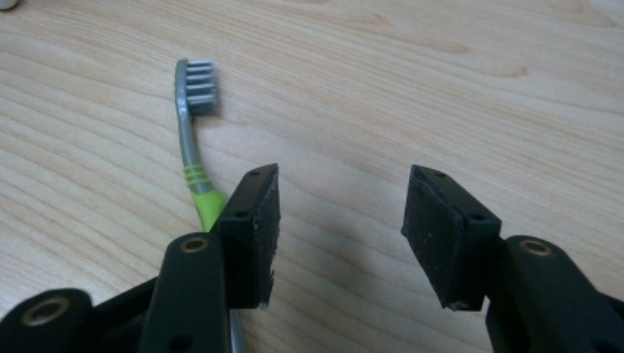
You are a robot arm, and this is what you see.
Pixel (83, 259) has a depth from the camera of 4.7 inches.
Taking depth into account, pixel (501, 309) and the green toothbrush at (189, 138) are 4.8 inches apart.
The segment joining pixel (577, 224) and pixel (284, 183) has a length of 5.1 inches.
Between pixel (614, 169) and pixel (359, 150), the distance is 4.8 inches.
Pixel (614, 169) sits 5.9 inches from the camera.
